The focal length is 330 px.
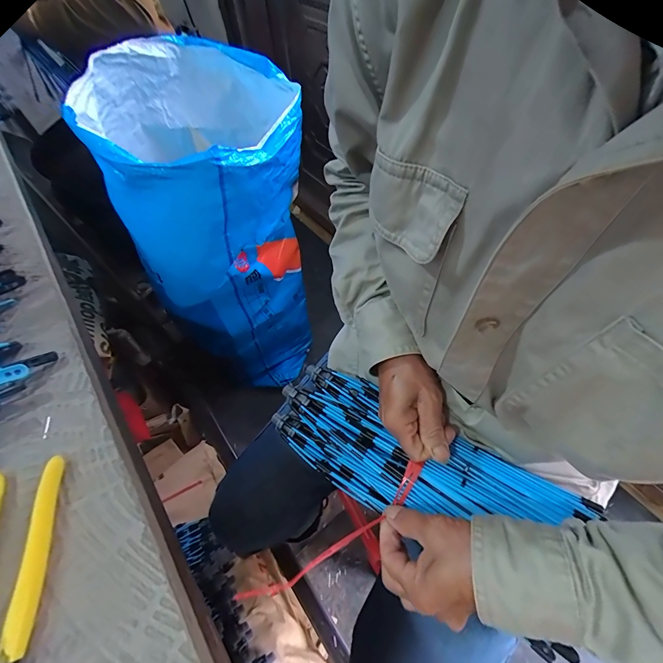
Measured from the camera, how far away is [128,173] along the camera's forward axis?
44.2 cm

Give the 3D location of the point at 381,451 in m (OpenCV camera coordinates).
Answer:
(0.049, 0.120, 0.330)

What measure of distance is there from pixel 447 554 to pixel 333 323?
3.078 ft

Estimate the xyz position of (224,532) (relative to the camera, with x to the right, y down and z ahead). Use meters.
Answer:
(-0.138, 0.259, 0.425)

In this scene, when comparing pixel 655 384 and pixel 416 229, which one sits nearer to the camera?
pixel 655 384

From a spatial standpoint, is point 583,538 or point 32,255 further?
point 32,255

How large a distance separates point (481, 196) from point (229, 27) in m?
1.48

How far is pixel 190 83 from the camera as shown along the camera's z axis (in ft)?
2.30

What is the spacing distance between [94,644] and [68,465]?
0.365 feet

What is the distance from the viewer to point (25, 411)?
0.26 meters

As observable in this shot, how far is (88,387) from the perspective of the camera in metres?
0.27

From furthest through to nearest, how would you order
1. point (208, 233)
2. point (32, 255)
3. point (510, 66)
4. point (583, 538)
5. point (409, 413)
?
point (208, 233) > point (32, 255) > point (409, 413) > point (583, 538) > point (510, 66)

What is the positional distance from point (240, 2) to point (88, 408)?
143.0 cm

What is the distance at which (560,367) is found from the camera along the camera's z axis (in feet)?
0.57

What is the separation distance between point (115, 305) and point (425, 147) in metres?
1.08

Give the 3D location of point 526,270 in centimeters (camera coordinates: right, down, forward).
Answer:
(9.5, -3.0, 16.1)

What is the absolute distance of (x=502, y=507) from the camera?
29.0cm

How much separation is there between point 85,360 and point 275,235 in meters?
0.56

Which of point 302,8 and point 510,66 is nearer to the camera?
point 510,66

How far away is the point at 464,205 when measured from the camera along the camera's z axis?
7.03 inches

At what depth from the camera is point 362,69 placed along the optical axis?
0.21 meters

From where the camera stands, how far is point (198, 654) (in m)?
0.18

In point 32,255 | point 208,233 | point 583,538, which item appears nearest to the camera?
point 583,538
